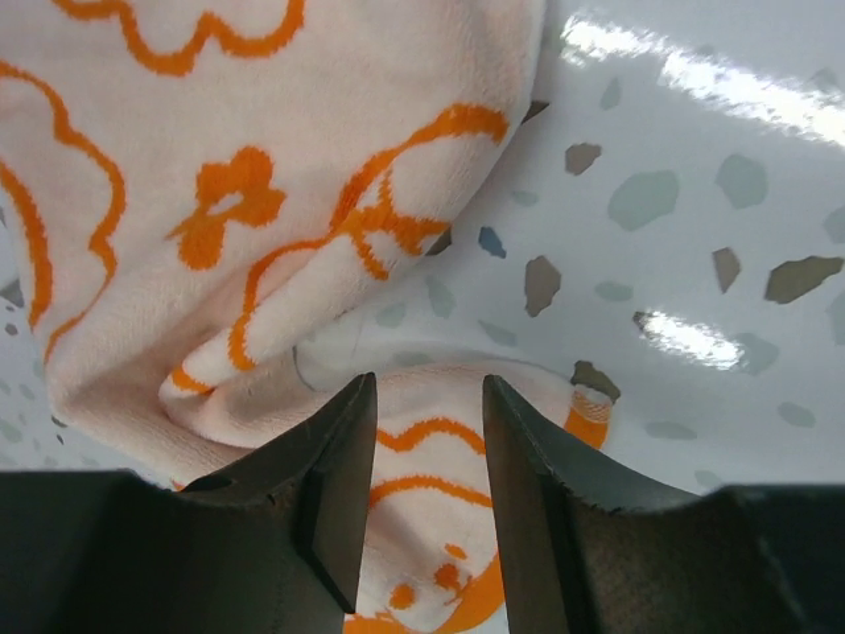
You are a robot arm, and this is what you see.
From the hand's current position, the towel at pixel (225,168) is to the left.
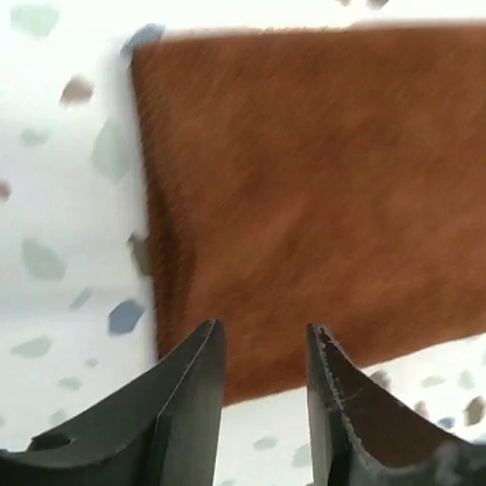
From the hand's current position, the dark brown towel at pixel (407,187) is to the right.
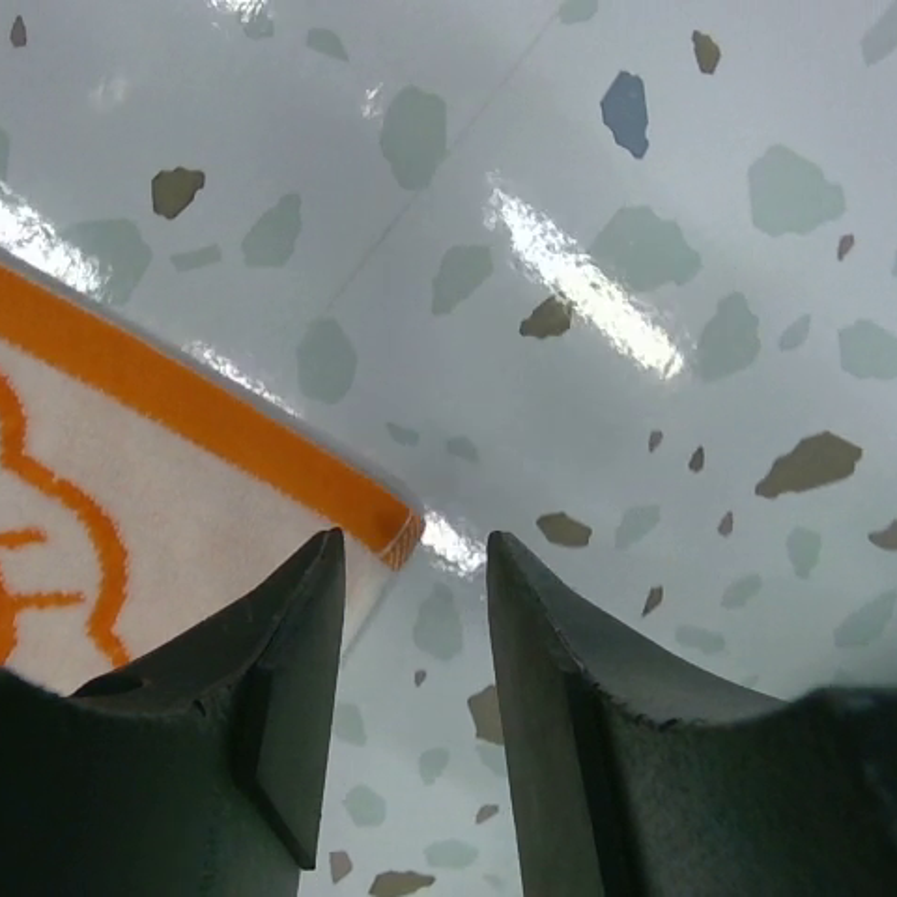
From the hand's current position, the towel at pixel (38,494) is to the left.
